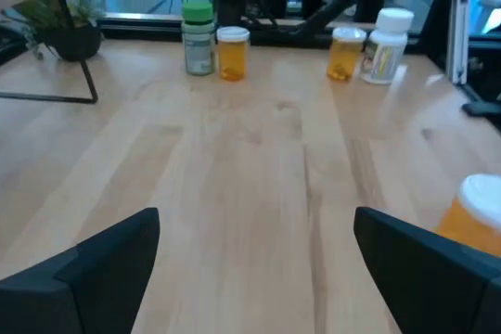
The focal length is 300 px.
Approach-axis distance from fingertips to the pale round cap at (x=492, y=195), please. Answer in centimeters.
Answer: 7.1 cm forward.
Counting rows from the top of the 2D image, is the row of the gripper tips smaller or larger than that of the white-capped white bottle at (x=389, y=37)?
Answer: Larger.
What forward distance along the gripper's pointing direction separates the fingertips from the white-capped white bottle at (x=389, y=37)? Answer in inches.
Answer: Approximately 13.5 in.
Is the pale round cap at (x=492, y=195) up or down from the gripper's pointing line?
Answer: Down.
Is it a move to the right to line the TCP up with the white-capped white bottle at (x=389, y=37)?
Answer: yes
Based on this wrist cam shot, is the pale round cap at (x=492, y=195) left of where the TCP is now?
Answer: no
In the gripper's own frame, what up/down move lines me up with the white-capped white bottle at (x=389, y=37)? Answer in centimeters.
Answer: 8.6 cm up.
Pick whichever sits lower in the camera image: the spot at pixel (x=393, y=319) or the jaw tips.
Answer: The spot at pixel (x=393, y=319).
